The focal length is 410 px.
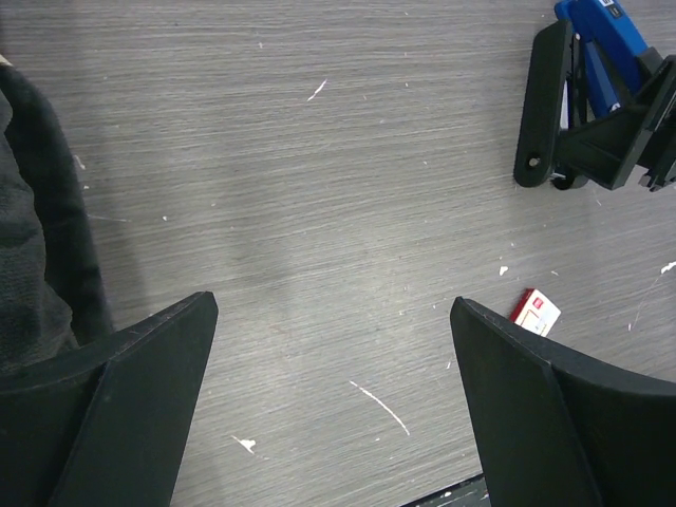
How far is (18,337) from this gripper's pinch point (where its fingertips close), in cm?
14.8

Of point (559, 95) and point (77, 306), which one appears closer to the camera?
point (77, 306)

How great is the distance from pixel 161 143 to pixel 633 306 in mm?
508

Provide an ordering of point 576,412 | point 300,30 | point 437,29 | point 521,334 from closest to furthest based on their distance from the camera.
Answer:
point 576,412 < point 521,334 < point 300,30 < point 437,29

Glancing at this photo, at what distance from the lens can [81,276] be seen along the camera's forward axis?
0.908 ft

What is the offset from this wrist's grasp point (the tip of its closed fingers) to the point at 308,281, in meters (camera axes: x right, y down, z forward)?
(-0.022, 0.005, 0.194)

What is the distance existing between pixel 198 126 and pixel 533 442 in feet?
1.00

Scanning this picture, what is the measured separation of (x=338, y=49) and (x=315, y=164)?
100 millimetres

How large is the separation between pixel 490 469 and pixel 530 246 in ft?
1.13

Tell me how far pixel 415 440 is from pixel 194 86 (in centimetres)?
35.4

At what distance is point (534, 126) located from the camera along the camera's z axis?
0.40 meters

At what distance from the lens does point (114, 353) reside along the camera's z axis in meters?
0.09

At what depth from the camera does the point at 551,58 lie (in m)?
0.39

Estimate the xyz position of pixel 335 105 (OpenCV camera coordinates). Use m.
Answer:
(-0.002, -0.126, 0.347)

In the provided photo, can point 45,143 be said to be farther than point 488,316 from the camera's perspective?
Yes

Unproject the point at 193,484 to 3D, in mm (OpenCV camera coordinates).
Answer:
(-112, 177, 317)

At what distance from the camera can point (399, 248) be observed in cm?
36.8

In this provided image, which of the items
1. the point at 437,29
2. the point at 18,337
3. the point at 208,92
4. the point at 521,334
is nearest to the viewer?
the point at 521,334

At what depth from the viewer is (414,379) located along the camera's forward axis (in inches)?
14.78

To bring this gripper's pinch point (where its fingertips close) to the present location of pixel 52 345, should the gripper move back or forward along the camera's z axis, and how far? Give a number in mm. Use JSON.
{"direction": "forward", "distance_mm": 56}

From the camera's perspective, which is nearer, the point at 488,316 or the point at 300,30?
the point at 488,316

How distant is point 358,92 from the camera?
35.3 cm

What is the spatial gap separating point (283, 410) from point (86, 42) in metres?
0.31

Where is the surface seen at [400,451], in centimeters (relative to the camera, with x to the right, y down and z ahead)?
(5.7, 17.7, 37.3)

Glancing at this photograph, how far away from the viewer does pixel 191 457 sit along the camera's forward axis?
0.32 metres

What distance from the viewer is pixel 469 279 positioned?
0.39 m

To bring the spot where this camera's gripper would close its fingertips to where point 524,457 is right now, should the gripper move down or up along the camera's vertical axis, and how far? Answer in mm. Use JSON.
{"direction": "down", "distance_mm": 28}
